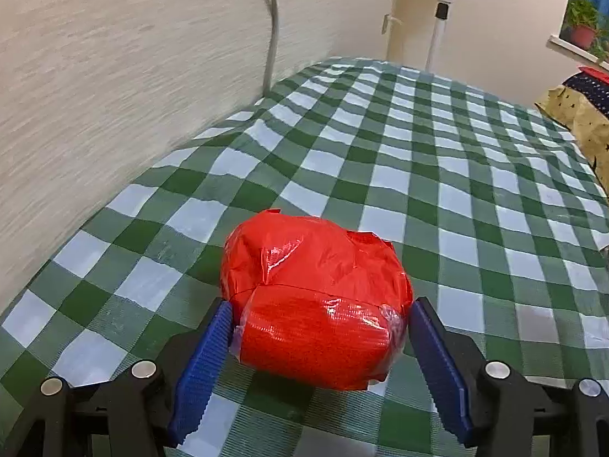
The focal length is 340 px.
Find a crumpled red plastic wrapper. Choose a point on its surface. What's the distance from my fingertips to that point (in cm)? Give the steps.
Where the fingertips would meet: at (322, 305), depth ≈ 13.1 cm
Crumpled red plastic wrapper: at (314, 301), depth ≈ 10.7 cm
Forward = object depth - fingertip depth = 10.7 - 13.1 = -2.4 cm
Right of the fingertips ≈ -0.2 cm
Down from the fingertips ≈ -0.8 cm
Total distance = √(forward² + right² + down²) = √((-2.4)² + (-0.2)² + (-0.8)²) = 2.5 cm
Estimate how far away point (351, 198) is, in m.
0.26
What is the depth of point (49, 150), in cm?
15.4
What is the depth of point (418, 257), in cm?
22.5
